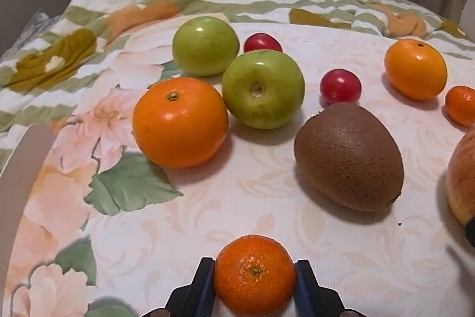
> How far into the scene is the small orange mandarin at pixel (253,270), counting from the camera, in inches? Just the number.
3.9
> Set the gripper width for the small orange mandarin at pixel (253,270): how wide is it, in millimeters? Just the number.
33
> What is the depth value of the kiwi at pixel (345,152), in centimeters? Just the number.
12.1
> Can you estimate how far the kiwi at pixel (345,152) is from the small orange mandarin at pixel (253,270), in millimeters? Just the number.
69
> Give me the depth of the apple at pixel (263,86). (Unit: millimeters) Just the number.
145
